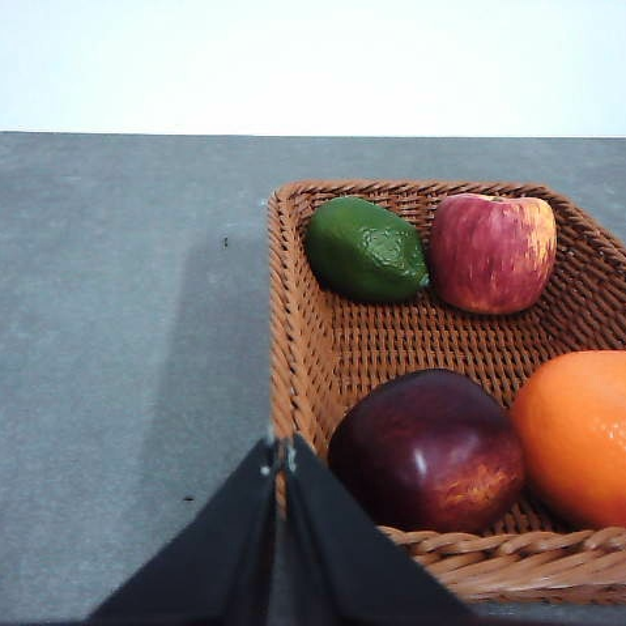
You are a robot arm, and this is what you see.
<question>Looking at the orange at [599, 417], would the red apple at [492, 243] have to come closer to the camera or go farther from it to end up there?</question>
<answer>closer</answer>
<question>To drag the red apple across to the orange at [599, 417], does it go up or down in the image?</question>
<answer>down</answer>
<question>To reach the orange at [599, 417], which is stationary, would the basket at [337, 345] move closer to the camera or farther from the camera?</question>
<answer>closer</answer>
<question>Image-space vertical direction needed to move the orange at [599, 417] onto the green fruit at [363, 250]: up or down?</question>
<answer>up</answer>
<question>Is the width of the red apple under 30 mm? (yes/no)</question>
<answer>no</answer>
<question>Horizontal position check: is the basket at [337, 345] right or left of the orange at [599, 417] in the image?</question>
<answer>left</answer>
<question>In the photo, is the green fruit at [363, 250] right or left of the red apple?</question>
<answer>left</answer>
